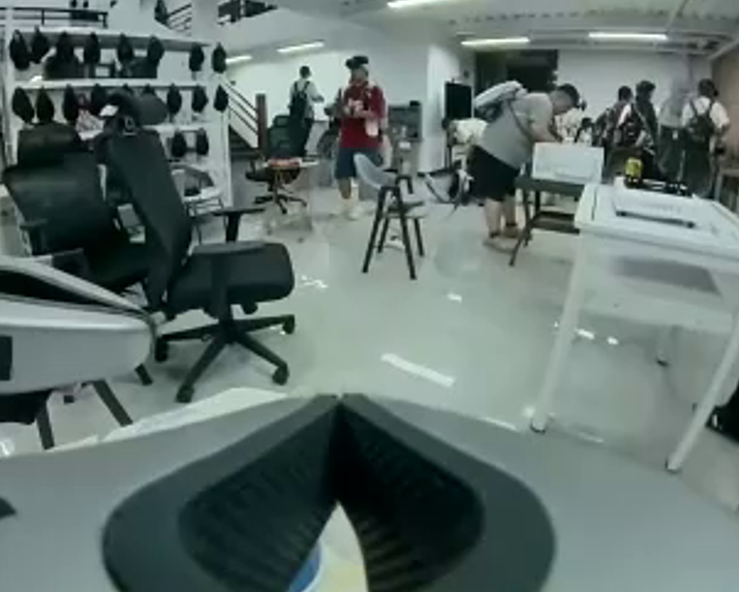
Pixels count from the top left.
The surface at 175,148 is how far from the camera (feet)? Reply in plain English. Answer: The surface at 175,148 appears at a camera distance of 9.6 feet.
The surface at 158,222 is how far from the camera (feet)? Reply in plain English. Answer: The surface at 158,222 appears at a camera distance of 3.9 feet.
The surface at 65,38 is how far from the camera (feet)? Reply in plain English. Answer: The surface at 65,38 appears at a camera distance of 5.8 feet.
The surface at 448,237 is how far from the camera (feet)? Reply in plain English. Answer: The surface at 448,237 appears at a camera distance of 10.8 feet.
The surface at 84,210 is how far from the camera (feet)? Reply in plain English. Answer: The surface at 84,210 appears at a camera distance of 4.9 feet.
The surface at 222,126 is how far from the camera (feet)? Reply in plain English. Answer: The surface at 222,126 appears at a camera distance of 10.8 feet.
